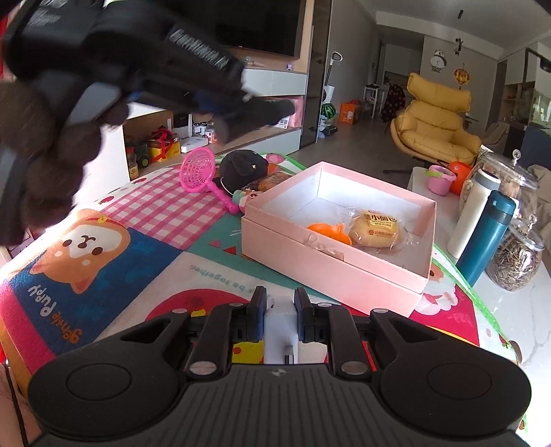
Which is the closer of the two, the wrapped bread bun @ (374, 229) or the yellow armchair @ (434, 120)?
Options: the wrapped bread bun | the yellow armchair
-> the wrapped bread bun
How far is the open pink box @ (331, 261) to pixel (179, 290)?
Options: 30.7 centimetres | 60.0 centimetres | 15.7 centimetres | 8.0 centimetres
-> 15.7 centimetres
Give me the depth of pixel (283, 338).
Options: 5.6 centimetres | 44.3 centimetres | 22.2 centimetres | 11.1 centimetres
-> 11.1 centimetres
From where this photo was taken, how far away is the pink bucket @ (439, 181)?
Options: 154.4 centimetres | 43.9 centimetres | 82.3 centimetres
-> 82.3 centimetres
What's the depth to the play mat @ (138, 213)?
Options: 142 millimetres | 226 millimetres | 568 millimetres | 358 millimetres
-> 358 millimetres
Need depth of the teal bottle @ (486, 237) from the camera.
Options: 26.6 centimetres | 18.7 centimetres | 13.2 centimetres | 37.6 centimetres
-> 37.6 centimetres
